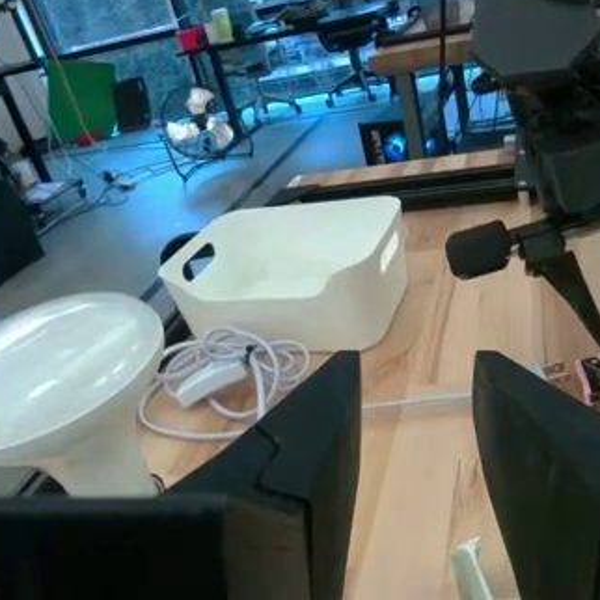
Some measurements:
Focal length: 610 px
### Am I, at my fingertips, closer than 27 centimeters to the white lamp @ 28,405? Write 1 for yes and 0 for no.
1

